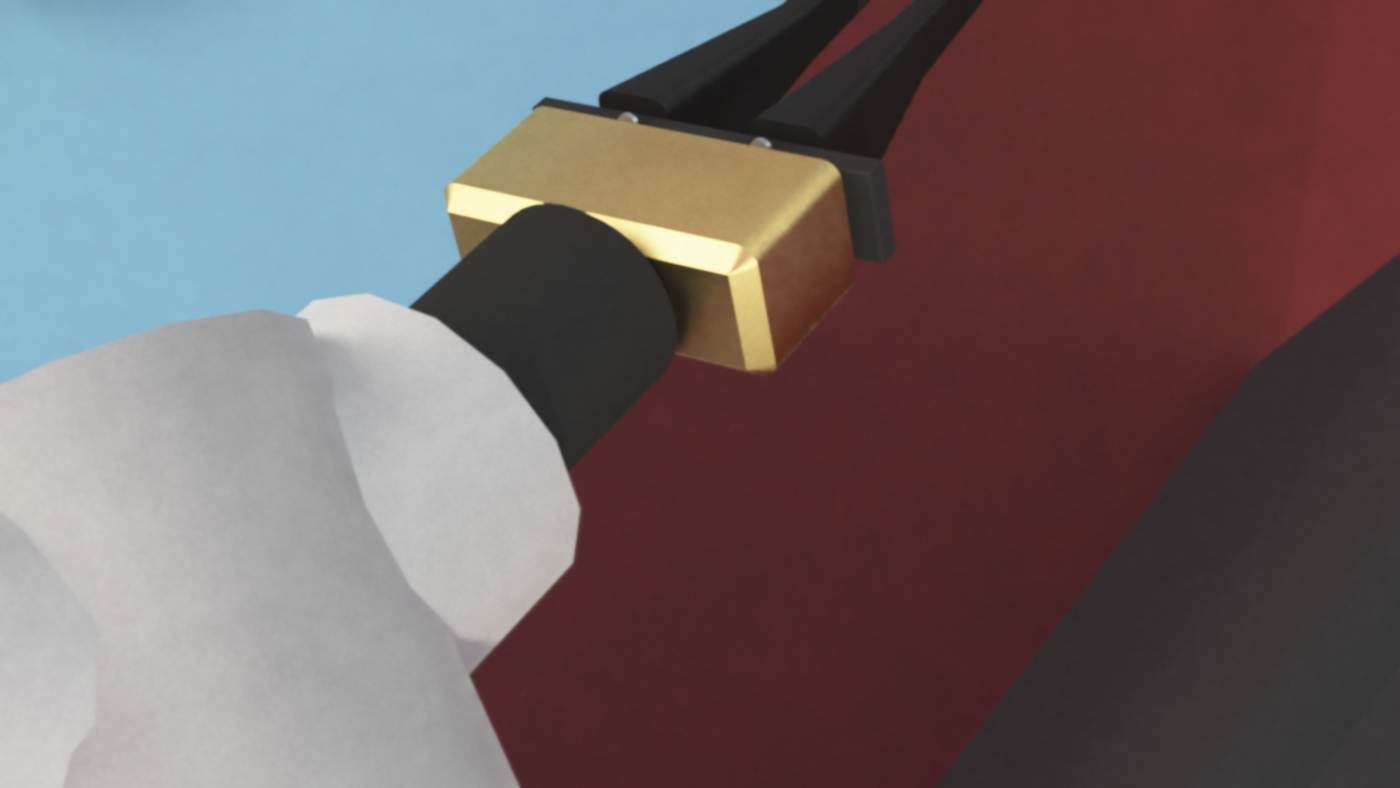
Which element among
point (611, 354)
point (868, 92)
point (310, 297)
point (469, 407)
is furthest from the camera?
point (310, 297)

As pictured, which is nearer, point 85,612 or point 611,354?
point 85,612

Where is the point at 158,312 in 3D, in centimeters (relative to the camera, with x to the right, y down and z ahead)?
(-20.0, -3.0, 89.4)

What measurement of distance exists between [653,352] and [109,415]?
12.8 centimetres

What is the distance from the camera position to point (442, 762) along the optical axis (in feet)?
1.276

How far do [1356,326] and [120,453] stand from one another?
3.478ft

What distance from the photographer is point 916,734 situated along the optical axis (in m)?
1.739

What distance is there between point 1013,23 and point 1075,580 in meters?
0.420

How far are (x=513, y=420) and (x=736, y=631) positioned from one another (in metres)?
1.334

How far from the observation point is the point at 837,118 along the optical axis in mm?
507

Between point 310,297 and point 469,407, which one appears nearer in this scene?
point 469,407

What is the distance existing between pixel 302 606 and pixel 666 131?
0.535 ft

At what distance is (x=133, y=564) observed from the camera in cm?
37.4

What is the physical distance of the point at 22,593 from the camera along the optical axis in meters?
0.368

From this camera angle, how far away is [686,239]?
1.555 feet

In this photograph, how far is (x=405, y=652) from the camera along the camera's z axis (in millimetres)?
394

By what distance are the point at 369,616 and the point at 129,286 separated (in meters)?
0.533

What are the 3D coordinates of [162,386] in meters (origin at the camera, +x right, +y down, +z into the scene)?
(-0.085, -0.001, 0.384)

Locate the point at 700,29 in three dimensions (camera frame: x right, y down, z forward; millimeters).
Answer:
(0, -137, 910)

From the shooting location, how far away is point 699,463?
5.812 ft

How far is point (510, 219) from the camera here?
0.482 metres

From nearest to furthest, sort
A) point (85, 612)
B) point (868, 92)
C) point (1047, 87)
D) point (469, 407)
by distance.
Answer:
point (85, 612), point (469, 407), point (868, 92), point (1047, 87)
